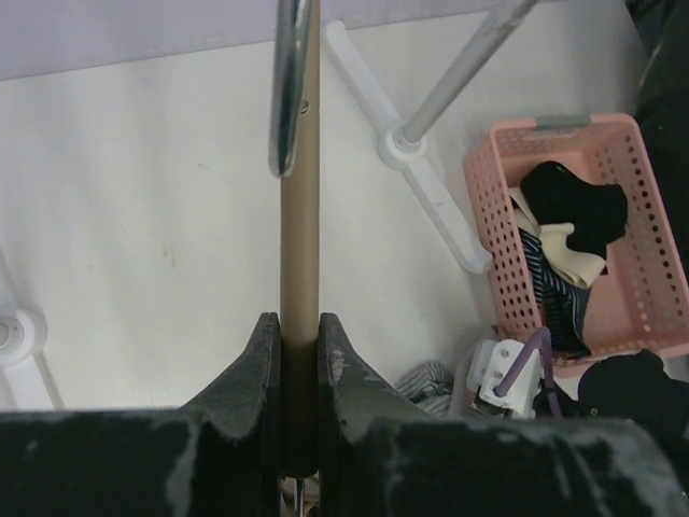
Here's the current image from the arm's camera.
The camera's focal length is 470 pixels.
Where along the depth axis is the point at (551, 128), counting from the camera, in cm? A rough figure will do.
roughly 58 cm
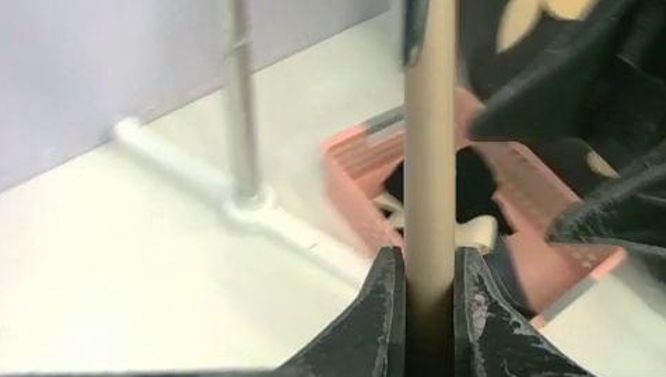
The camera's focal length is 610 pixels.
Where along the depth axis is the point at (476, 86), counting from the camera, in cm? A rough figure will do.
roughly 77 cm
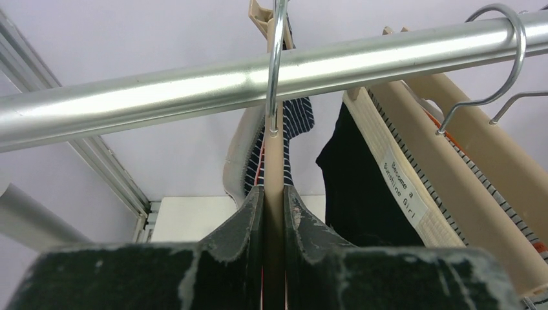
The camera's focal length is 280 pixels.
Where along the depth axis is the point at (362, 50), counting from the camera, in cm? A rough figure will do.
roughly 14 cm
